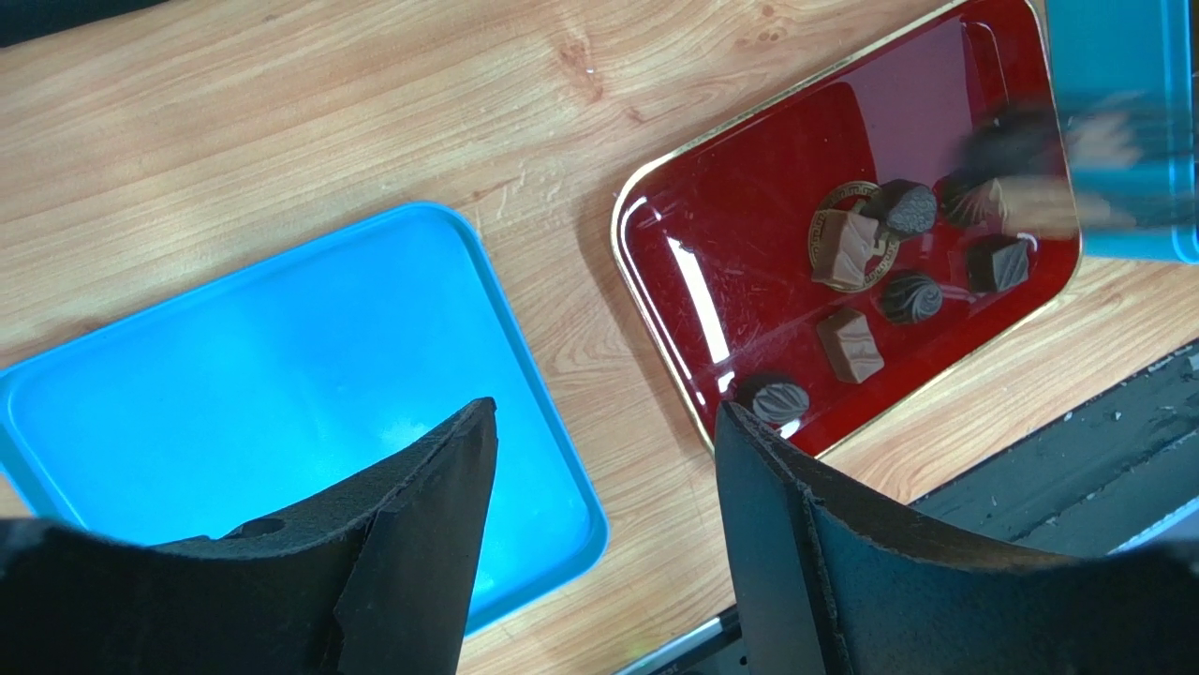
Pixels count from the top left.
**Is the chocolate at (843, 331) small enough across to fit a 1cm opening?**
No

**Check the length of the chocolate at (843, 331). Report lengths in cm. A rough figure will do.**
4cm

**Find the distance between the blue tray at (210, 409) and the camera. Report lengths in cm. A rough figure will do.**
24cm

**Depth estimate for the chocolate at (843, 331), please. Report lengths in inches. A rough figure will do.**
12in

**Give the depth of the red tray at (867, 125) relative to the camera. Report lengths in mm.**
294mm

